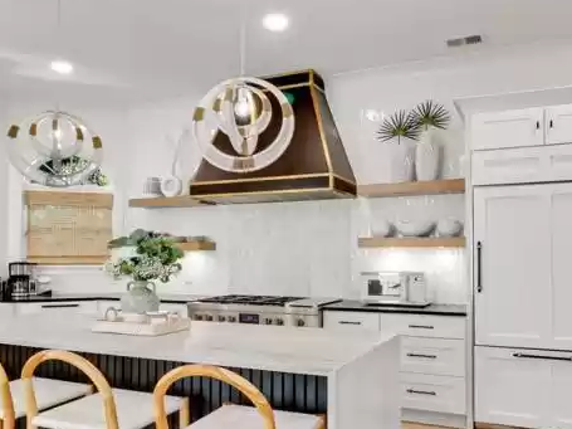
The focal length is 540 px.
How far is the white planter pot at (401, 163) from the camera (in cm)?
444.1
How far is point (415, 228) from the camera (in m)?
4.363
